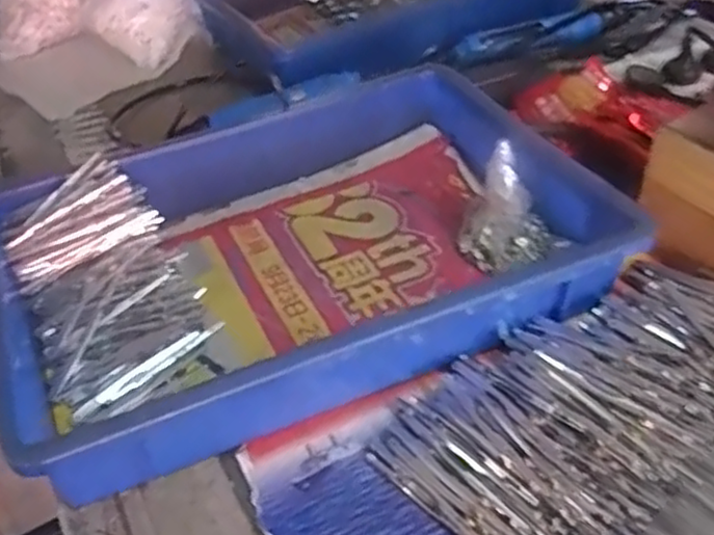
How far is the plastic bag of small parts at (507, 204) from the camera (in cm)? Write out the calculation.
Edge pixels: (501, 139), (565, 246)
Actual size ≈ 9.7 cm
Size in pixels = √((565 - 501)² + (246 - 139)²) = 125 px
Focal length ≈ 720 px
Depth = focal length × actual size / size in pixels = 720 × 9.7 / 125 = 55.9 cm
